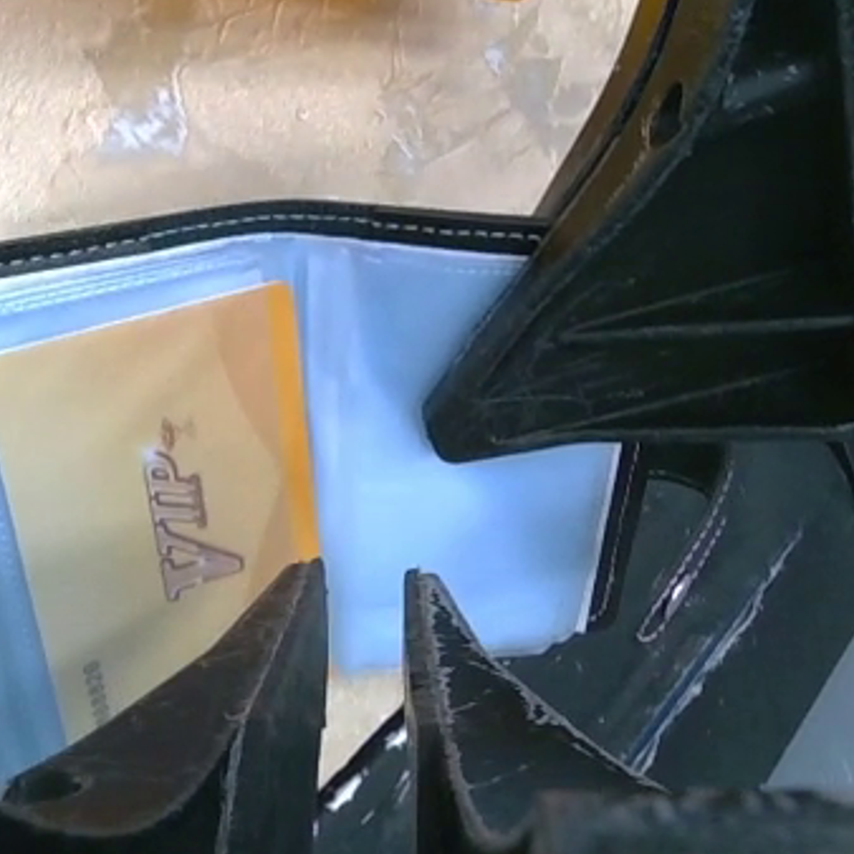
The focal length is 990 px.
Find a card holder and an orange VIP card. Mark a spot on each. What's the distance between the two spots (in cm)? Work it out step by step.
Card holder: pixel (357, 269), depth ≈ 17.4 cm
Orange VIP card: pixel (150, 435), depth ≈ 16.0 cm
Offset across the image ≈ 4.4 cm
Depth offset = 17.4 - 16.0 = 1.4 cm
Total distance = √(offset across the image² + depth offset²) = √(4.4² + 1.4²) = 4.6 cm
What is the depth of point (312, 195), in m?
0.227
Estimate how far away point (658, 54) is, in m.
0.155
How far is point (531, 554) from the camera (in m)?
0.212
